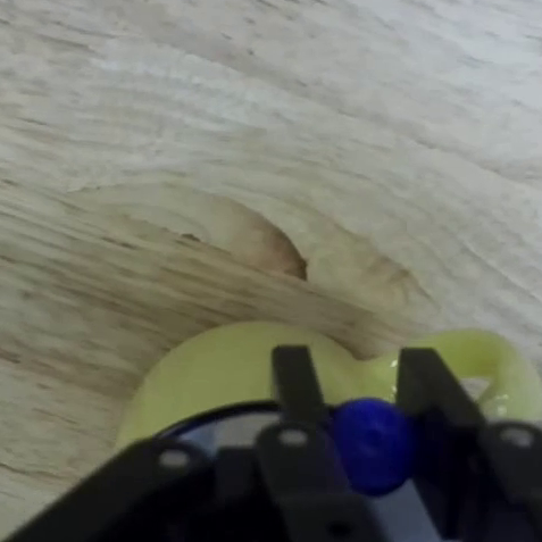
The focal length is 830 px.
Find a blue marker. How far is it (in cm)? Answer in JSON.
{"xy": [375, 448], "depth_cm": 14.8}
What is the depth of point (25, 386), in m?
0.267
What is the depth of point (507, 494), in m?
0.111
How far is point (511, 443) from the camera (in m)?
0.126
